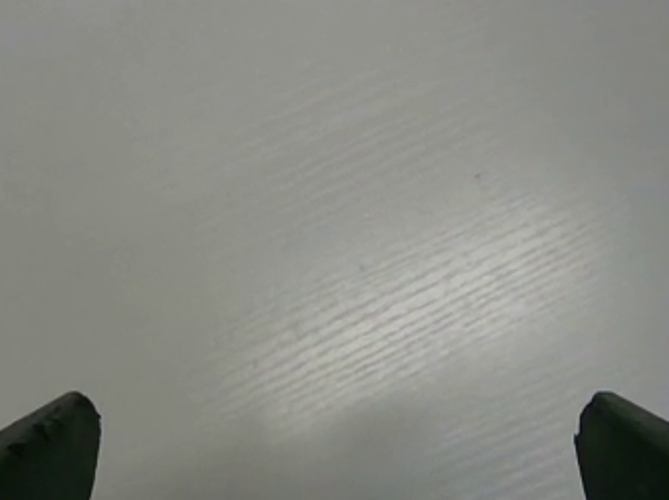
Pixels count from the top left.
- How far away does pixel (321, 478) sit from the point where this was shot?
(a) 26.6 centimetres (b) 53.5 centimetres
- a
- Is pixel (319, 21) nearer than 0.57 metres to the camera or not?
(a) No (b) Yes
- b
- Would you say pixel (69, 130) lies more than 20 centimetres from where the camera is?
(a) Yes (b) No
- a
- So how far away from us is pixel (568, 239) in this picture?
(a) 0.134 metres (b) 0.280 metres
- b
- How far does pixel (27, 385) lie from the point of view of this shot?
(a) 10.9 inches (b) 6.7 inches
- a
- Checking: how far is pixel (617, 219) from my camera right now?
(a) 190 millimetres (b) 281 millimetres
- b
